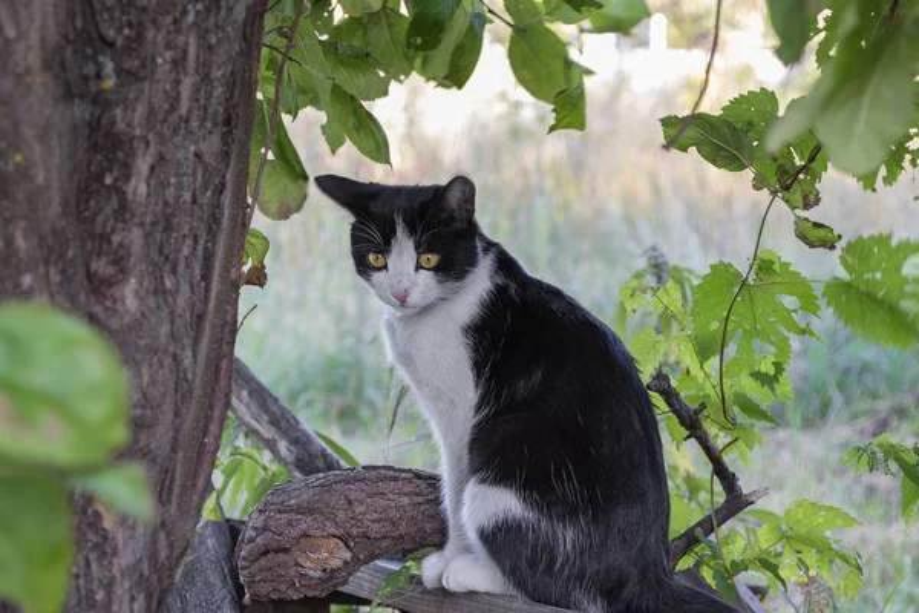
Quick check: the wooden log at <336, 529> wider than 4 centimetres? Reply YES or NO.
Answer: YES
The vine stem at <746, 279> is how far from the camera? Answer in a sentence.
Answer: It's about 116.2 centimetres away.
Not the length, the width: how wide is the green leaf at <277, 169>? Answer in a sentence.
Answer: My estimate is 4.2 centimetres.
From this vantage point, how far off is the green leaf at <277, 169>? Tell me briefly.
Answer: Looks like 116.7 centimetres.
Measure longest side of the green leaf at <277, 169>. Answer in a sentence.
Answer: My estimate is 9.4 centimetres.
